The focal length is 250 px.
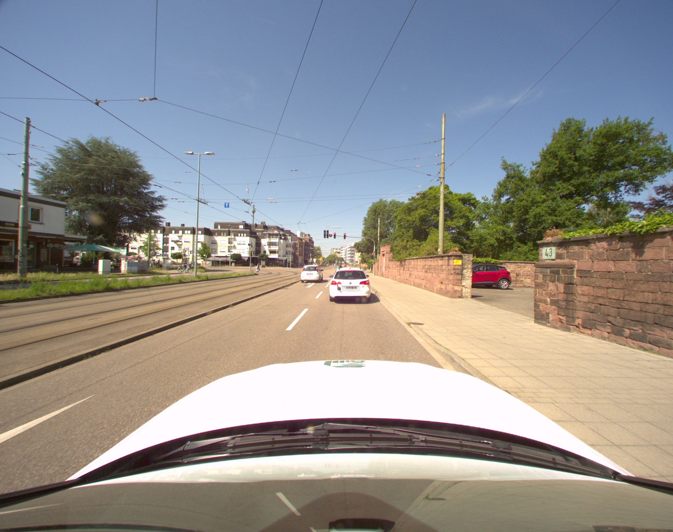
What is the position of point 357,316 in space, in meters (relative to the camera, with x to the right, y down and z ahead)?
(0.49, 1.54, 7.68)

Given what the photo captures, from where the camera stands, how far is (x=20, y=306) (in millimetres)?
8144

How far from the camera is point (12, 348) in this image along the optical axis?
4.49m

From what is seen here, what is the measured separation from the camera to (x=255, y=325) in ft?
21.6

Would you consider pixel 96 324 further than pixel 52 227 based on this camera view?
No

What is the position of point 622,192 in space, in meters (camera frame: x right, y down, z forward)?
(30.34, -7.69, 27.20)

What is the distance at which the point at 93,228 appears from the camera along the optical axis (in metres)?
35.2

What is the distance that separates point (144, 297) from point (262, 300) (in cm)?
505

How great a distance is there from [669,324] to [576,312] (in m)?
1.56

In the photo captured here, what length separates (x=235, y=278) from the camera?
2452 centimetres

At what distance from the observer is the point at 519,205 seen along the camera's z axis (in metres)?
26.0

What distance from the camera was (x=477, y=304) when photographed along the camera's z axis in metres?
9.55

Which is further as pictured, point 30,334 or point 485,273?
point 485,273

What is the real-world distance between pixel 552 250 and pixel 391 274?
19389 mm

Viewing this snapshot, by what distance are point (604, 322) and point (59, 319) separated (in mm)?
12660

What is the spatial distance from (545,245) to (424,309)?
3742 mm

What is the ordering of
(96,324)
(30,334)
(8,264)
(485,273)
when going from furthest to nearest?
(8,264) → (485,273) → (96,324) → (30,334)

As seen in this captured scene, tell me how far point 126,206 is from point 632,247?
157 ft

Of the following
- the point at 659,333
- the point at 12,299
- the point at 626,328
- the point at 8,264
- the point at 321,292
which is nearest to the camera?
the point at 659,333

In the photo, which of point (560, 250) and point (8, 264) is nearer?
point (560, 250)

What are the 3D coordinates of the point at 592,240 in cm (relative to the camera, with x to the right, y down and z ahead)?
(515, -49, 516)

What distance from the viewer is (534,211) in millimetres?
24656

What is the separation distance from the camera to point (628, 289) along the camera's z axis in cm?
445
